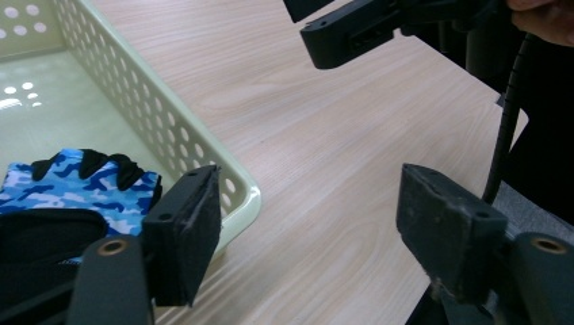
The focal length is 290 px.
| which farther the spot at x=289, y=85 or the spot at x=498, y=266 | The spot at x=289, y=85. |
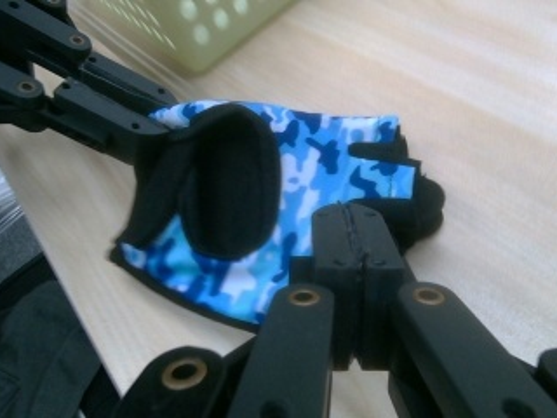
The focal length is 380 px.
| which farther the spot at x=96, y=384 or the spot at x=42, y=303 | The spot at x=42, y=303. |
